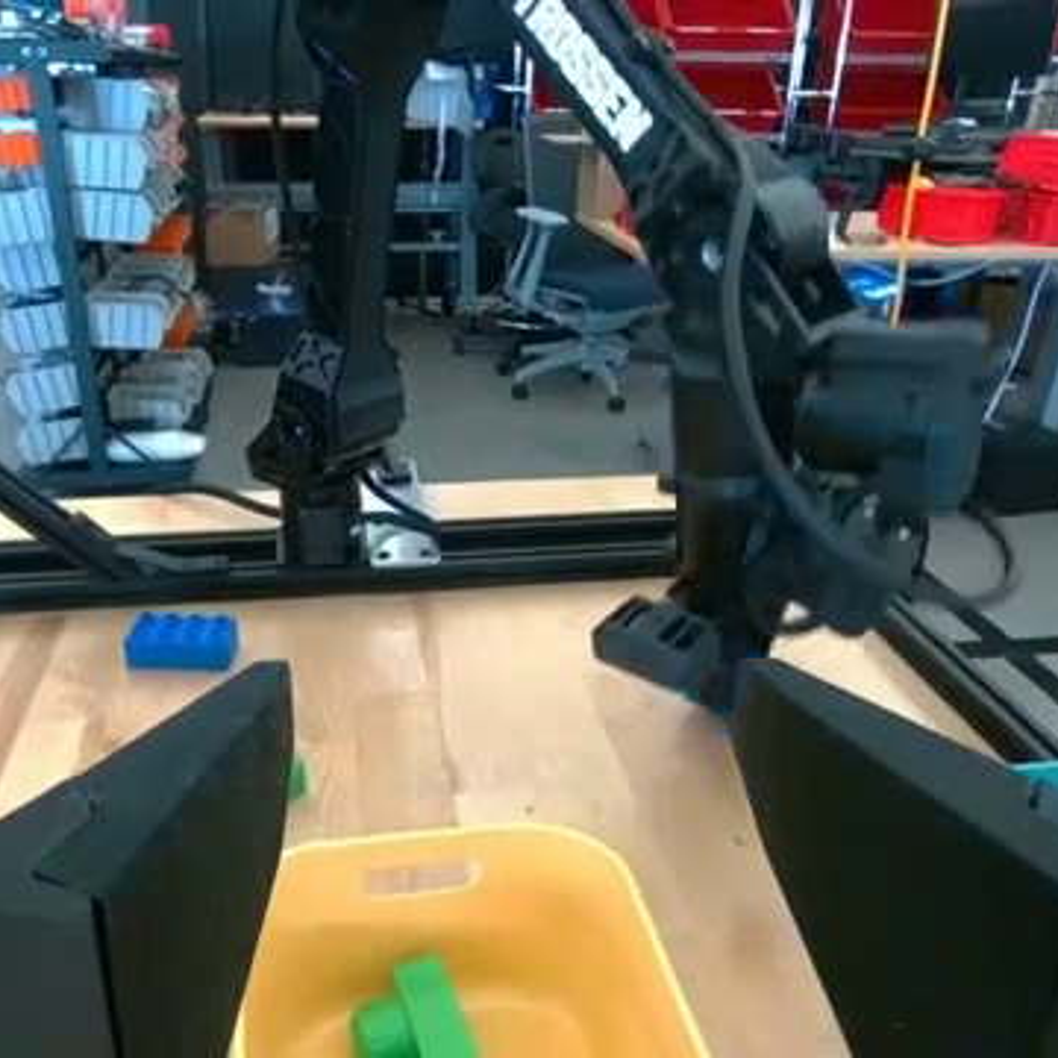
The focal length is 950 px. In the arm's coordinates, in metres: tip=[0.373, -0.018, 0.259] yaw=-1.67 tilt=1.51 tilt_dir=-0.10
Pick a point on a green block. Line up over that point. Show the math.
Green block: pixel (380, 1018)
Spot straight below the gripper: below the image
Error right in the image ≈ -0.029 m
Error up in the image ≈ 0.150 m
Image right, in the arm's axes = (cos(yaw), sin(yaw)) = (cos(-1.67), sin(-1.67)) = (-0.099, -0.995)
Image up, in the arm's axes = (-sin(yaw), cos(yaw)) = (0.995, -0.099)
Move = error right × image right + error up × image up = -0.029 × (-0.099, -0.995) + 0.150 × (0.995, -0.099) = (0.152, 0.014) m
New position = tip + move = (0.373, -0.018) + (0.152, 0.014) = (0.525, -0.004) m
Distance to move = √(0.152² + 0.014²) = 0.153 m
Lined up already (within 0.02 m)? 0.153 ≥ 0.02, so no
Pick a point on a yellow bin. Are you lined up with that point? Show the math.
Yellow bin: pixel (506, 897)
Spot straight below the gripper: below the image
Error right in the image ≈ 0.018 m
Error up in the image ≈ 0.178 m
Image right, in the arm's axes = (cos(yaw), sin(yaw)) = (cos(-1.67), sin(-1.67)) = (-0.099, -0.995)
Image up, in the arm's axes = (-sin(yaw), cos(yaw)) = (0.995, -0.099)
Move = error right × image right + error up × image up = 0.018 × (-0.099, -0.995) + 0.178 × (0.995, -0.099) = (0.175, -0.036) m
New position = tip + move = (0.373, -0.018) + (0.175, -0.036) = (0.548, -0.054) m
Distance to move = √(0.175² + (-0.036)²) = 0.179 m
Lined up (within 0.02 m)? 0.179 ≥ 0.02, so no
